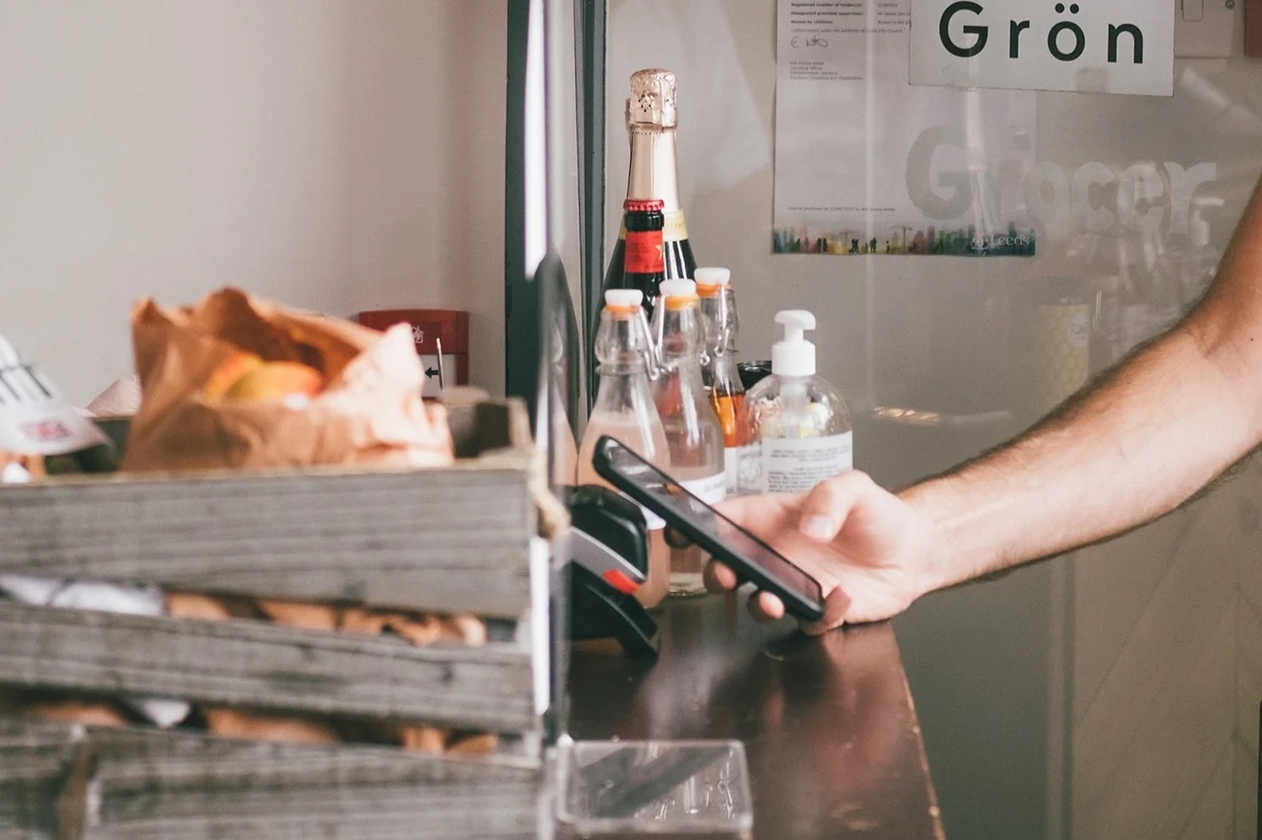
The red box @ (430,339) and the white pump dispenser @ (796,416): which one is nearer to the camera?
the white pump dispenser
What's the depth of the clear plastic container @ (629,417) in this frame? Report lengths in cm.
125.5 cm
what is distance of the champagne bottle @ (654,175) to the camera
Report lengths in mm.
1394 mm
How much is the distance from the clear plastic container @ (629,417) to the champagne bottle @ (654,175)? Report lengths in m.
0.227 m
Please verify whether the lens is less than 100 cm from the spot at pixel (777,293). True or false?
false
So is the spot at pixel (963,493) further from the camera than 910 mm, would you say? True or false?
true
